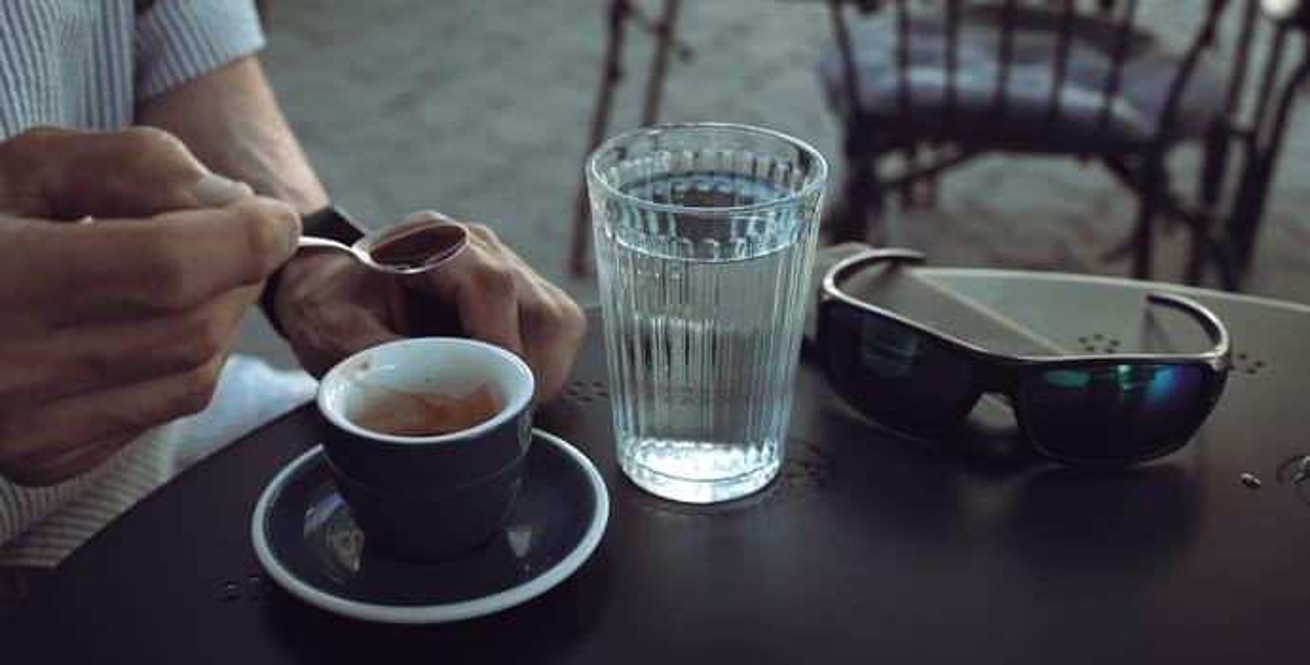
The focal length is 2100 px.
**Question:** What is the depth value of the sunglasses lens near [1113, 409]?
[1] 70 centimeters [2] 302 centimeters [3] 33 centimeters [4] 145 centimeters
**Answer:** [1] 70 centimeters

**Question:** What's the depth to the drinking glass near [705, 299]?
[1] 67 centimeters [2] 94 centimeters
**Answer:** [1] 67 centimeters

**Question:** Could you estimate how far the metal spoon near [401, 246] is from the camera?
[1] 111 centimeters [2] 73 centimeters [3] 170 centimeters
**Answer:** [2] 73 centimeters

**Question:** How far off is point [158, 316] from the white saucer near [441, 586]?
[1] 21 centimeters [2] 12 centimeters
**Answer:** [2] 12 centimeters

**Question:** what is distance between the black sunglasses near [1033, 386] and the sunglasses lens near [1113, 409]
[1] 5 centimeters [2] 3 centimeters
**Answer:** [2] 3 centimeters

